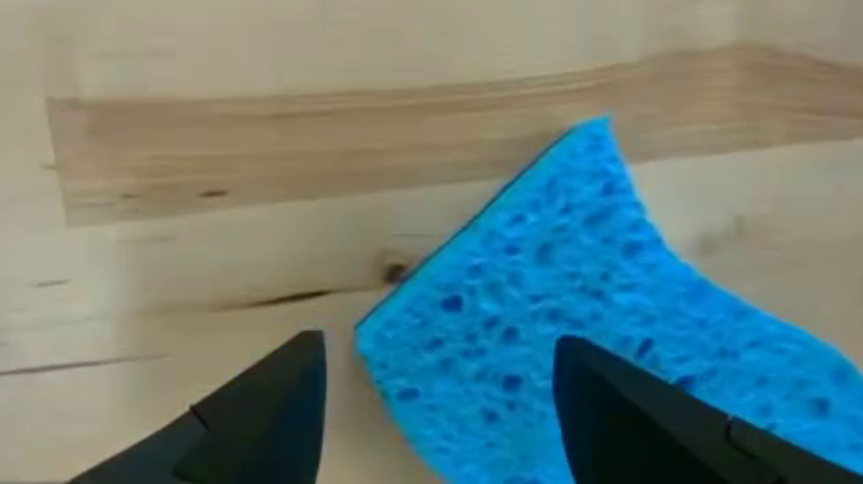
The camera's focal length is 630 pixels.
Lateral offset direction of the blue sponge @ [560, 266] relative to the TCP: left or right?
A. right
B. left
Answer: A
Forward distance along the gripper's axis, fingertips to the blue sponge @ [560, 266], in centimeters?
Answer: 1.4 centimeters
